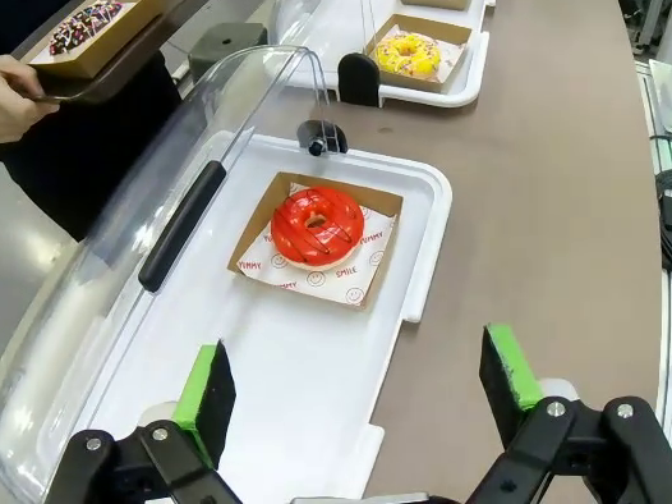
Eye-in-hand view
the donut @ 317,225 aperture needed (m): 0.091
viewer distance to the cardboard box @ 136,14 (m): 0.390
